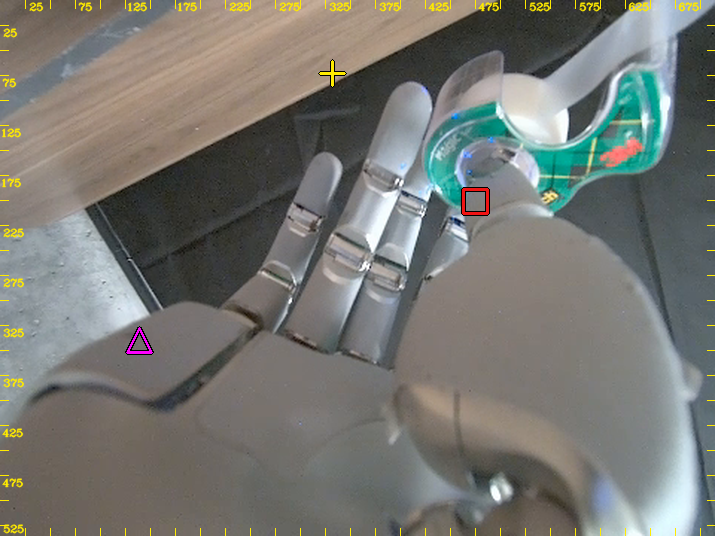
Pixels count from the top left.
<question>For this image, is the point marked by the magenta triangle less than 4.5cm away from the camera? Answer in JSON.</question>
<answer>{"result": false}</answer>
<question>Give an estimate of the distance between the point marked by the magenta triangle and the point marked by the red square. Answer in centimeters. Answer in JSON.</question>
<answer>{"result_cm": 8.8}</answer>
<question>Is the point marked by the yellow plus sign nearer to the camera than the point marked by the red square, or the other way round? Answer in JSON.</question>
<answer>{"result": "point marked by the red square"}</answer>
